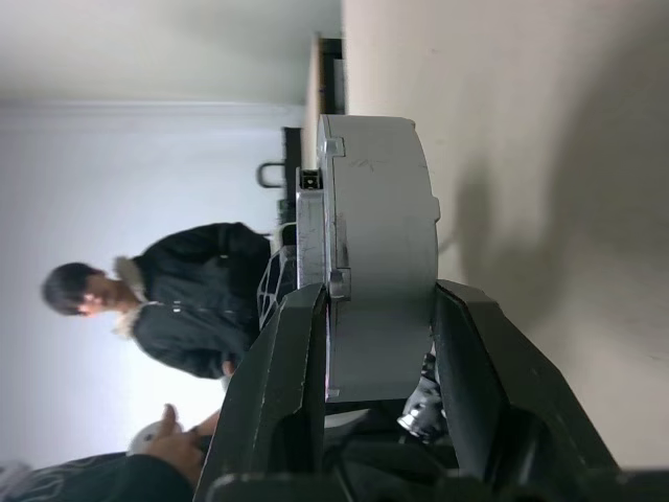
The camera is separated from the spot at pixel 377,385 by 11 cm.
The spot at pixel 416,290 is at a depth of 9 cm.
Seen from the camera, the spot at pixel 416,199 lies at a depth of 10 cm.
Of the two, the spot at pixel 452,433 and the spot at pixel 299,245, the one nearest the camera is the spot at pixel 452,433.
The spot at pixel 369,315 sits 10 cm from the camera.
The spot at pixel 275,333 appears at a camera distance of 7 cm.
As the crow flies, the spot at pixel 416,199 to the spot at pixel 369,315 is 3 cm.
